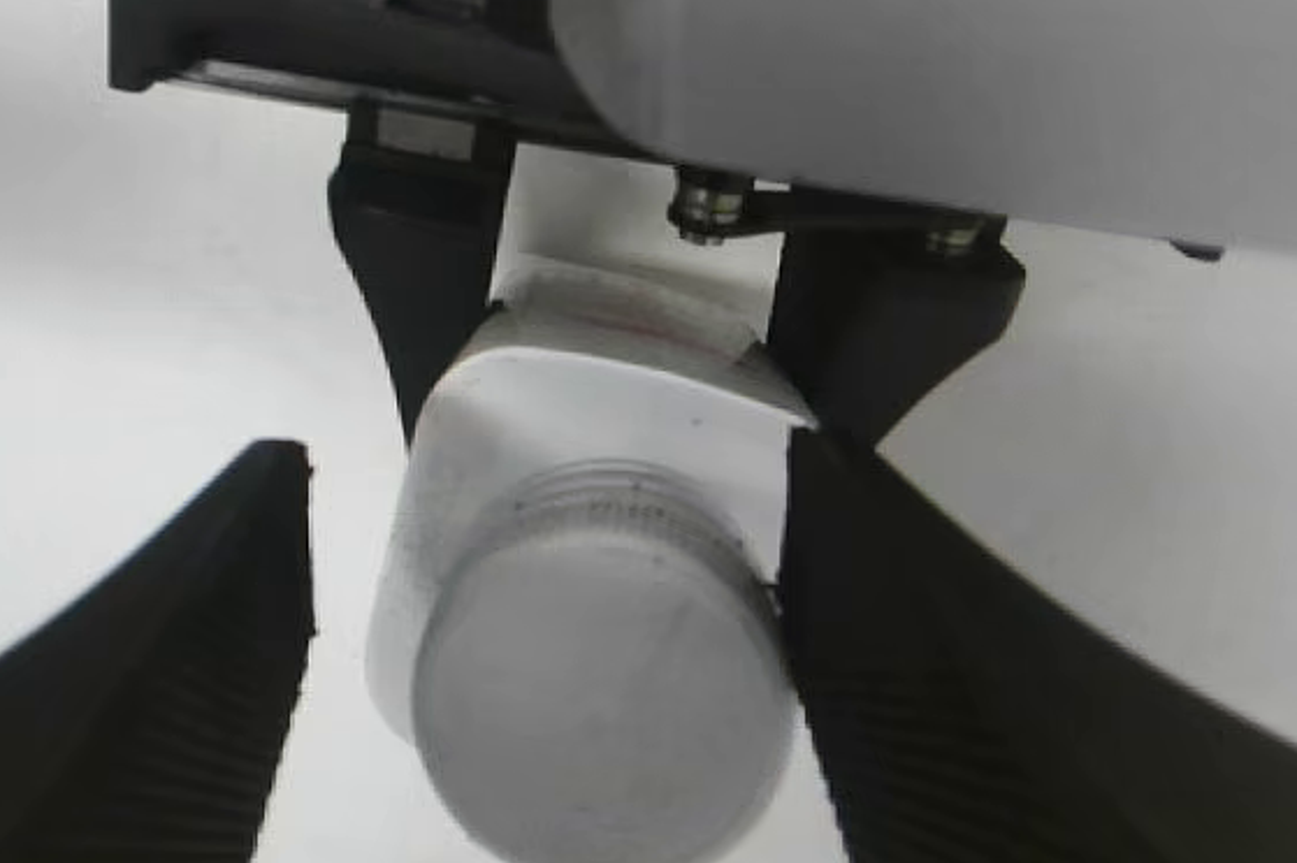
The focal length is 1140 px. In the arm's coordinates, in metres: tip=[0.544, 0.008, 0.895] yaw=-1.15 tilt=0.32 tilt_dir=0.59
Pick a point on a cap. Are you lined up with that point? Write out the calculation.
Cap: pixel (602, 704)
Spot straight below the gripper: (549, 520)
Offset right in the image ≈ 0.006 m
Offset up in the image ≈ -0.015 m
Image right, in the arm's axes = (cos(yaw), sin(yaw)) = (cos(-1.15), sin(-1.15)) = (0.408, -0.913)
Image up, in the arm's axes = (-sin(yaw), cos(yaw)) = (0.913, 0.408)
Move = offset right * image right + offset up * image up = 0.006 * (0.408, -0.913) + (-0.015) * (0.913, 0.408) = (-0.011, -0.012) m
Target = tip + move = (0.544, 0.008) + (-0.011, -0.012) = (0.533, -0.004) m
Length of the move = sqrt((-0.011)^2 + (-0.012)^2) = 0.016 m
Lined up (within 0.02 m)? 0.016 < 0.02, so yes
